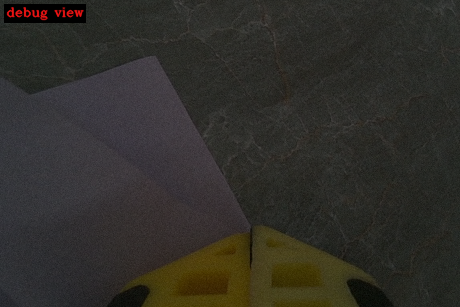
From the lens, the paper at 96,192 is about 83 mm away.
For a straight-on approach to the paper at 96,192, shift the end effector 43 mm left and 21 mm up.
